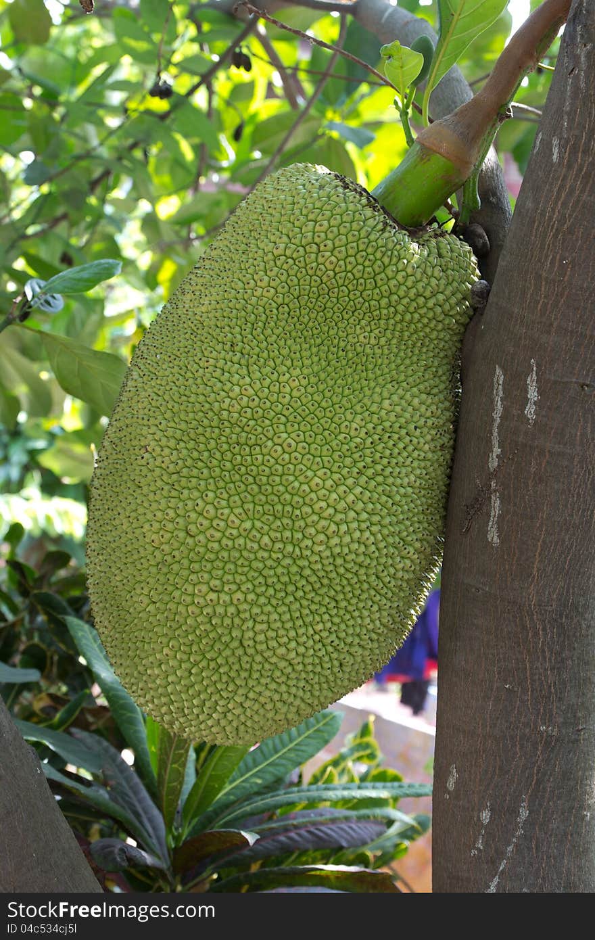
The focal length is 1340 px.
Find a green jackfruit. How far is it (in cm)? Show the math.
Pixel: (280, 462)
Endpoints: (195, 734), (360, 189)
Apparent size = √((360 - 195)² + (734 - 189)²) = 569 px
Actual size ≈ 43.4 cm
Distance = focal length × actual size / apparent size = 1340 × 43.4 / 569 = 102.2 cm
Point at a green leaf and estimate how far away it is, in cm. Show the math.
Pixel: (318, 797)
Endpoints: (209, 814), (430, 784)
Apparent size = √((430 - 209)² + (814 - 784)²) = 223 px
Actual size ≈ 21.8 cm
Distance = focal length × actual size / apparent size = 1340 × 21.8 / 223 = 131.0 cm
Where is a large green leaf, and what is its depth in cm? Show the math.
Pixel: (310, 880)
Endpoints: (211, 887), (391, 878)
Apparent size = √((391 - 211)² + (887 - 878)²) = 180 px
Actual size ≈ 16.8 cm
Distance = focal length × actual size / apparent size = 1340 × 16.8 / 180 = 125.1 cm
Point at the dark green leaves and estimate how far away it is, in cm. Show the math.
Pixel: (113, 696)
Endpoints: (72, 617), (153, 792)
Apparent size = √((153 - 72)² + (792 - 617)²) = 193 px
Actual size ≈ 19.3 cm
Distance = focal length × actual size / apparent size = 1340 × 19.3 / 193 = 134.0 cm
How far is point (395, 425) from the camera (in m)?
1.020
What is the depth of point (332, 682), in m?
1.018
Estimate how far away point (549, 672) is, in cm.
96.1
